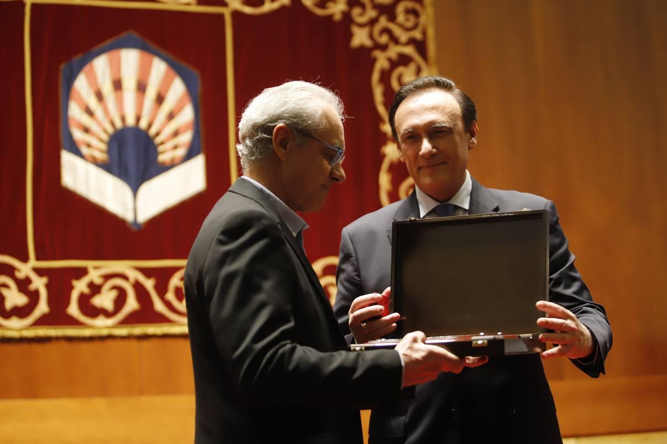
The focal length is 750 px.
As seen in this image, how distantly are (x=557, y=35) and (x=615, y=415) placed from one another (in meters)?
2.02

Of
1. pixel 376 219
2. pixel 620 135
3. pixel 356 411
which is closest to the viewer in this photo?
pixel 356 411

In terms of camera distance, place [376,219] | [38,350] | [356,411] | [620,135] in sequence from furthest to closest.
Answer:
[620,135], [38,350], [376,219], [356,411]

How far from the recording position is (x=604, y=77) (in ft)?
13.4

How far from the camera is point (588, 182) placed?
13.1 ft

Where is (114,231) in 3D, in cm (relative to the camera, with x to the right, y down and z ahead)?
(-103, 5, 355)

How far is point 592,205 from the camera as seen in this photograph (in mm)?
3960

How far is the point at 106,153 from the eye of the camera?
360cm

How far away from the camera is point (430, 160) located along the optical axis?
6.85ft

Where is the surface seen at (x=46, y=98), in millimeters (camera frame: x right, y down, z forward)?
(-1350, -579, 3564)

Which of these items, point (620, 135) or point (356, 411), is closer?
point (356, 411)

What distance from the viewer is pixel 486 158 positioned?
391 cm

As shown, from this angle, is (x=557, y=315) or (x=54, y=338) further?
(x=54, y=338)

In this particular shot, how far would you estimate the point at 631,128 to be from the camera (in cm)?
406

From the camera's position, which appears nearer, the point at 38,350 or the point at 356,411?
the point at 356,411

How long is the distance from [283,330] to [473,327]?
1.82 ft

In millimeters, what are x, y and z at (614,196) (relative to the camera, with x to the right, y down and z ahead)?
(1501, -136, 3993)

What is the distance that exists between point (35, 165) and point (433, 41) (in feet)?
6.84

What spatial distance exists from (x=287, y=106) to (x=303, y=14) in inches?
95.0

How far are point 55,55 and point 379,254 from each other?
2271mm

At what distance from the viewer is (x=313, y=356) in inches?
54.0

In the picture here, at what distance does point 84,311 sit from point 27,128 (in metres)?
0.89

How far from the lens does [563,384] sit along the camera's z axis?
12.4 ft
